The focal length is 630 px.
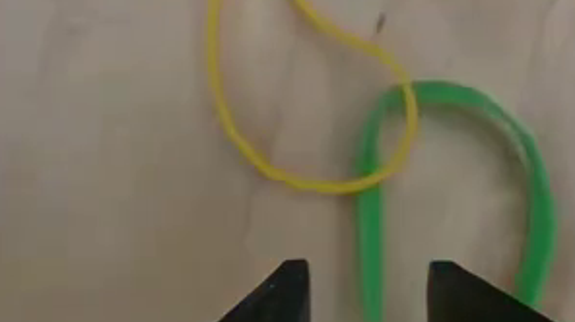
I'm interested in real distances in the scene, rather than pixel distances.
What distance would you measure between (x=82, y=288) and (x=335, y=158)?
0.185 ft

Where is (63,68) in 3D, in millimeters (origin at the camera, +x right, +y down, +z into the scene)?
(-43, -18, 122)

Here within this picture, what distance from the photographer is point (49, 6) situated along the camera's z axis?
0.397 feet

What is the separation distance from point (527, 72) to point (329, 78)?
0.141 feet

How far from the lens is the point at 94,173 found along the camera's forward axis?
0.123 m

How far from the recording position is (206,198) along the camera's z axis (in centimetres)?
12.6

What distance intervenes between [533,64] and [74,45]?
94mm

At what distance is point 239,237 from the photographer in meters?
0.127

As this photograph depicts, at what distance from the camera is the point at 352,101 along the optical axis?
129 mm

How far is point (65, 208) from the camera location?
0.122 meters

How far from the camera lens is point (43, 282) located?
0.399 ft

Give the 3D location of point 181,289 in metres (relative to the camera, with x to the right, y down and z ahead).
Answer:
(-0.021, 0.026, 0.125)

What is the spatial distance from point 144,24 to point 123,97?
1.5 cm

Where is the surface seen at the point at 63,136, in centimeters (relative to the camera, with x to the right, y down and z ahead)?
(-4.3, -0.5, 12.2)

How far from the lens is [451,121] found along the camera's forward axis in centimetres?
13.2

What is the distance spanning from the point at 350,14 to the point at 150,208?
0.056 metres

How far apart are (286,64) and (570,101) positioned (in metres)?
0.062

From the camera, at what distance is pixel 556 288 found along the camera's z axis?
0.136 metres
